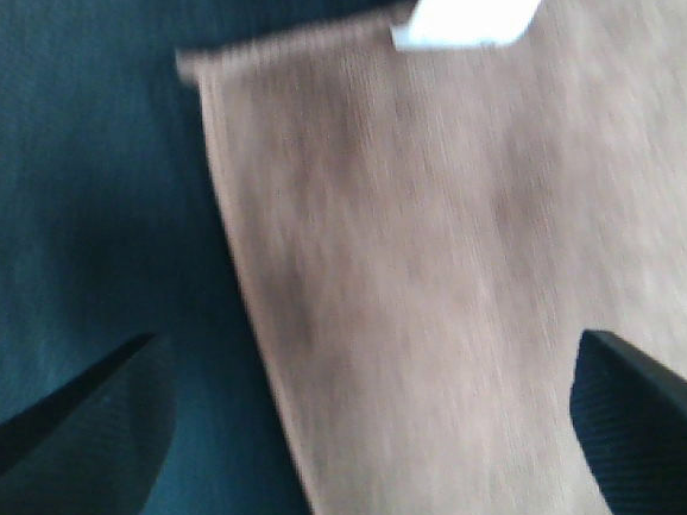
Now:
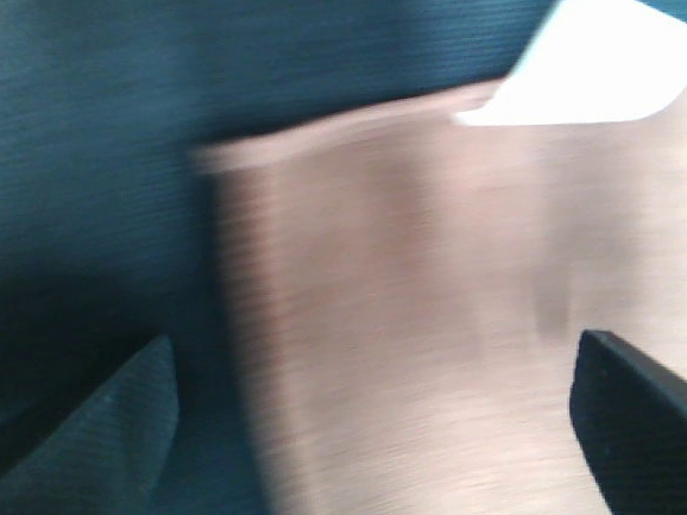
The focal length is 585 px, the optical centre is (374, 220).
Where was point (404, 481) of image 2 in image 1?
[372, 344]
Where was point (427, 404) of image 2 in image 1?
[387, 281]
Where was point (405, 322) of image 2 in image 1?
[367, 213]
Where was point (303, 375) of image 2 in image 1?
[286, 254]
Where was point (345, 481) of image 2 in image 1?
[323, 342]
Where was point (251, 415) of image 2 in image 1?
[246, 285]
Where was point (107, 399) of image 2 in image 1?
on the gripper
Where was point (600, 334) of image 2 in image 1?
on the gripper
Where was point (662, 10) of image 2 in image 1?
out of view
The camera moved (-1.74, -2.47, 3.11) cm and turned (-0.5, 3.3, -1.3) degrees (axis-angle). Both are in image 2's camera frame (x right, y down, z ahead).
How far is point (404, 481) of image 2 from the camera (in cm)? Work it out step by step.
Match in image 1: (372, 344)
Lens distortion: small
With the camera's turn undone = (372, 344) rotated by (0.5, -3.3, 1.3) degrees = (336, 338)
Shift in y = 338 - 481 = -143 px
Pixels from centre = 338 - 220 = 118 px
Depth = (focal length * move down - pixels from centre * move ahead) / shift = (585 * (-2.47) - 118 * 3.11) / (-143) = (-1444.95 - 366.98) / (-143) = -1811.93 / (-143) = 12.7 cm
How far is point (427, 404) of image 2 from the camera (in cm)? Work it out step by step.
Match in image 1: (387, 281)
Lens distortion: small
With the camera's turn undone = (387, 281) rotated by (0.5, -3.3, 1.3) degrees = (352, 276)
Shift in y = 276 - 404 = -128 px
Pixels from centre = 276 - 220 = 56 px
Depth = (focal length * move down - pixels from centre * move ahead) / shift = (585 * (-2.47) - 56 * 3.11) / (-128) = (-1444.95 - 174.16) / (-128) = -1619.11 / (-128) = 12.6 cm
